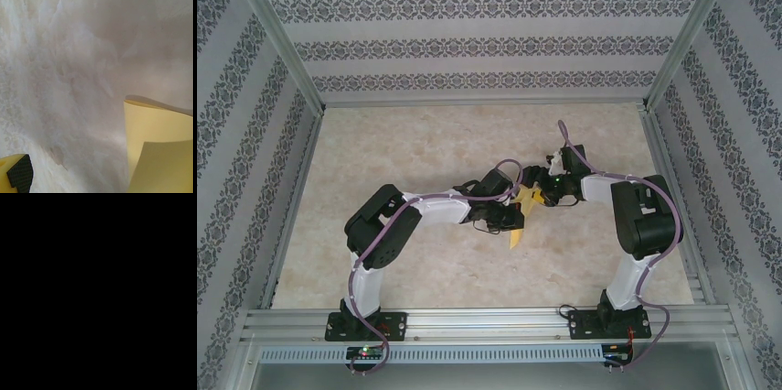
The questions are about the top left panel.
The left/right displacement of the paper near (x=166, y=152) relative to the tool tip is 2.0 cm to the right.
